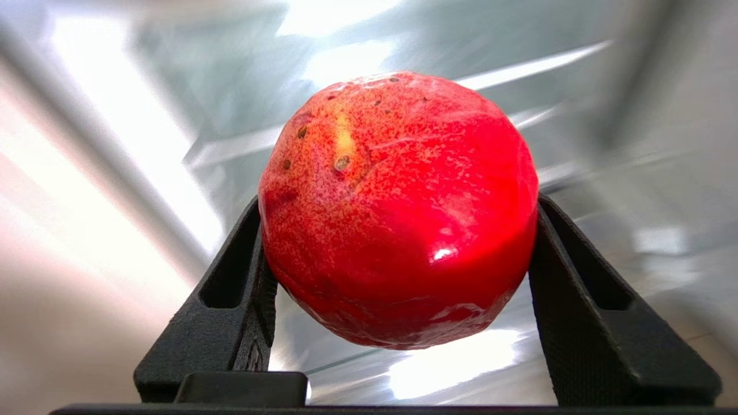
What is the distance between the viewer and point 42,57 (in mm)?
304

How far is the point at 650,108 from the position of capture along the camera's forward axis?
38.1 cm

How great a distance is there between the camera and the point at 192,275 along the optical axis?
1.770ft

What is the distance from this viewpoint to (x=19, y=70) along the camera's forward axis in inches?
12.06

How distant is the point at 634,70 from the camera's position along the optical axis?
15.04 inches

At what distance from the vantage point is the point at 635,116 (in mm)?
400

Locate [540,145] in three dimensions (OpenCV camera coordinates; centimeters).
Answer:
(25.4, -9.3, 55.7)

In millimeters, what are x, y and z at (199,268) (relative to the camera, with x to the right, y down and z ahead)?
(-249, 89, 537)

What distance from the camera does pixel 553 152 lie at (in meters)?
0.54

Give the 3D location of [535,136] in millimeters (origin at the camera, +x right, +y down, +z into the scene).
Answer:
(247, -106, 556)

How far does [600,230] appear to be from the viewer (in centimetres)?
51.1

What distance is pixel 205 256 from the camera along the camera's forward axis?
1.730 ft
